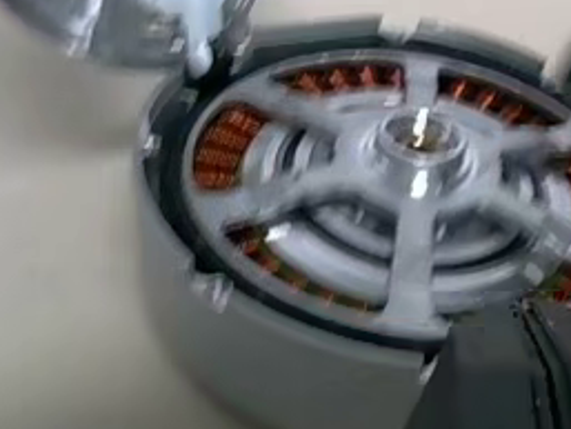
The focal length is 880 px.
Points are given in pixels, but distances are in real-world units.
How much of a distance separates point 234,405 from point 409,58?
0.077 meters

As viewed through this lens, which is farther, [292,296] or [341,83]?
[341,83]

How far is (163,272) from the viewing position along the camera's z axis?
132 millimetres

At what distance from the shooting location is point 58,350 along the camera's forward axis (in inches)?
5.67

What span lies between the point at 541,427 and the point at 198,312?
69 mm

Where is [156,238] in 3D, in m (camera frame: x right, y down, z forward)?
(-0.018, 0.004, 0.131)

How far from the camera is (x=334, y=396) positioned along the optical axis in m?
0.120

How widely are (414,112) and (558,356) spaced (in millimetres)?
86

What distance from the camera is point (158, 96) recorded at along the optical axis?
151mm

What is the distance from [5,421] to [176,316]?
0.028 metres

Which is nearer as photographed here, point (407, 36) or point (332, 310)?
point (332, 310)

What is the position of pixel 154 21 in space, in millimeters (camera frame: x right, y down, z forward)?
(-20, -31, 149)

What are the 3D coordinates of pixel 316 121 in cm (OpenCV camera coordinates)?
(0.6, -1.6, 15.5)

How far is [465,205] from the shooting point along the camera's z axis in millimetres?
140

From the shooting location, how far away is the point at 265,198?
0.139 m

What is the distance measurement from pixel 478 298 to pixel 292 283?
2.8 cm

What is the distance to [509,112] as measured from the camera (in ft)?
0.537

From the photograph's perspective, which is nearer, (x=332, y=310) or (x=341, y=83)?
(x=332, y=310)

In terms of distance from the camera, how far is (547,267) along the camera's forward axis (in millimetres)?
134

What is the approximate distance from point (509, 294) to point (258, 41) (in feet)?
0.229

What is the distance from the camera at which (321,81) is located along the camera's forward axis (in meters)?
0.165
